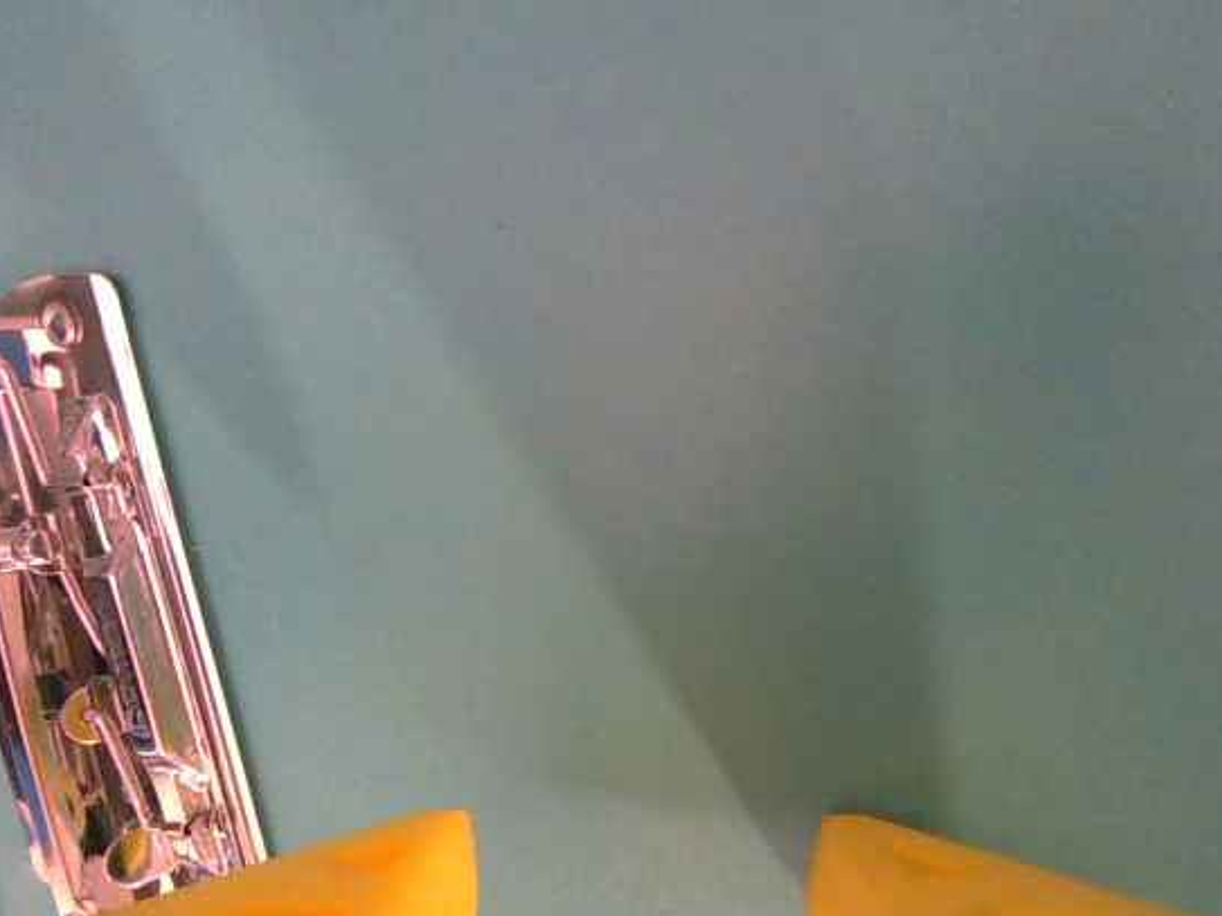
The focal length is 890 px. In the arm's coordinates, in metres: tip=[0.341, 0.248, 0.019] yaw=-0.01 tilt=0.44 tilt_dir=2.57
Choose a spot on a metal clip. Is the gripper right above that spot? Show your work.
Metal clip: pixel (91, 611)
Spot straight below the gripper: (664, 834)
Gap right in the image ~ -0.080 m
Gap up in the image ~ 0.017 m
Image right, in the arm's axes = (cos(yaw), sin(yaw)) = (cos(-0.01), sin(-0.01)) = (1.000, -0.010)
Image up, in the arm's axes = (-sin(yaw), cos(yaw)) = (0.010, 1.000)
Move = gap right * image right + gap up * image up = -0.080 * (1.000, -0.010) + 0.017 * (0.010, 1.000) = (-0.080, 0.018) m
Goal = tip + move = (0.341, 0.248) + (-0.080, 0.018) = (0.261, 0.266) m
Distance to move = sqrt((-0.080)**2 + 0.018**2) = 0.082 m
Lined up (within 0.02 m)? 0.082 >= 0.02, so no
